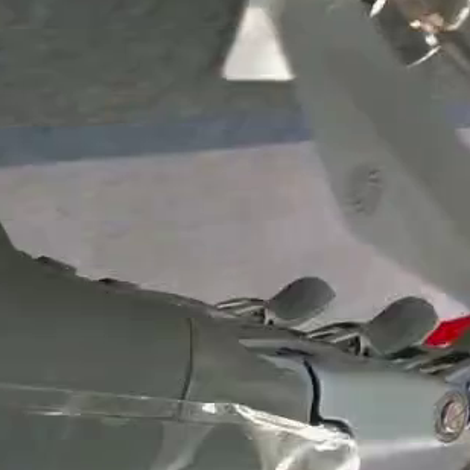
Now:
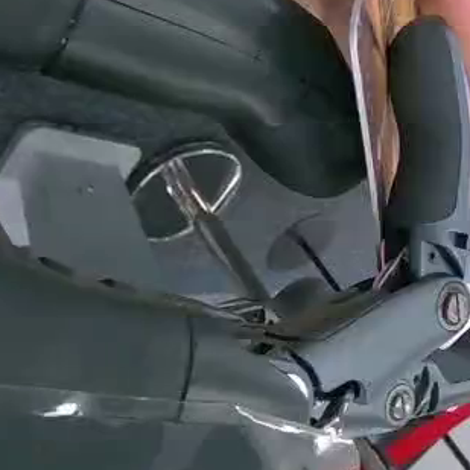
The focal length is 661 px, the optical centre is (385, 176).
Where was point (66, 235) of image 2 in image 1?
[319, 47]
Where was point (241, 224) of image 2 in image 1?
out of view
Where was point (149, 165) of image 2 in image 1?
out of view
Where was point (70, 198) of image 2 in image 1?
[316, 16]
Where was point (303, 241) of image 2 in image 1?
out of view
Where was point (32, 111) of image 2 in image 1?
out of view
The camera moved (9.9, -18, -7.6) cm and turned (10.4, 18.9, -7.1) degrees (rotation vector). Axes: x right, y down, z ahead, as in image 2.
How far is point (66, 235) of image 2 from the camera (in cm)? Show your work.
Same point in image 1: (319, 47)
Lens distortion: small
Without the rotation = (319, 47) rotated by (-10.4, -18.9, 7.1) degrees = (97, 142)
Shift in y = 142 − 235 = -93 px
Pixels from centre = 142 − 176 = -34 px
Depth = (focal length × move down − pixels from centre × move ahead) ÷ shift = (661 × (-18) − (-34) × (-7.6)) ÷ (-93) = (-11898 − 258.4) ÷ (-93) = -12156.4 ÷ (-93) = 130.7 cm
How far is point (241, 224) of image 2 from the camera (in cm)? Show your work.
Same point in image 1: out of view, so can't triangulate
Depth by eye ≈ 212.6 cm
